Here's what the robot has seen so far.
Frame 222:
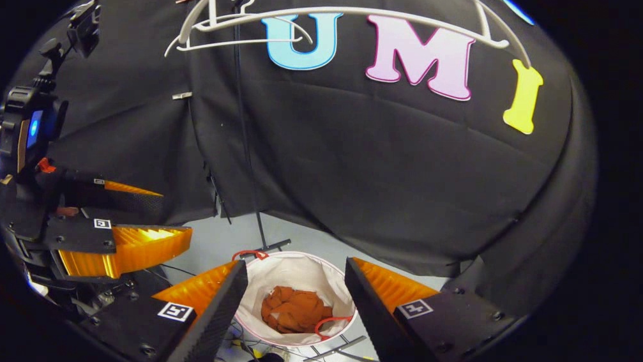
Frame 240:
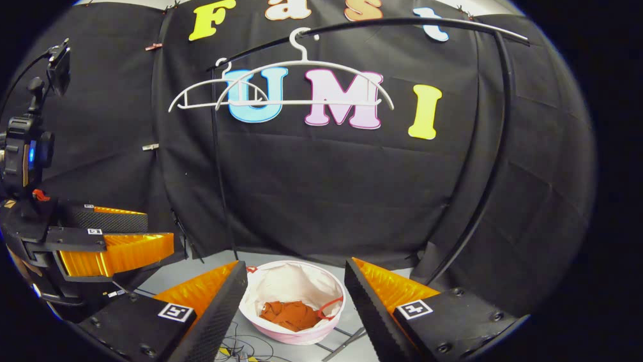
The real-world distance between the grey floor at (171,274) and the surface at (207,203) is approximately seven hundred thirty-two millimetres.
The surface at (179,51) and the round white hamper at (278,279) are one thousand four hundred thirty-two millimetres apart.
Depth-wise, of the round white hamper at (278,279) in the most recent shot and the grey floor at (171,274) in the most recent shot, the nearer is the round white hamper.
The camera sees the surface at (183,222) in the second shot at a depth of one thousand fifty-one millimetres.
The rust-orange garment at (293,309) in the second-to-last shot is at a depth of six hundred ninety-eight millimetres.
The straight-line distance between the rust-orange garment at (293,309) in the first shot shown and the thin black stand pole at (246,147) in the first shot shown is seven hundred eighty-two millimetres.
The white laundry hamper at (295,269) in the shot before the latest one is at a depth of seven hundred nine millimetres.
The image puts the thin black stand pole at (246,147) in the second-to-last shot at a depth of six hundred ninety-eight millimetres.
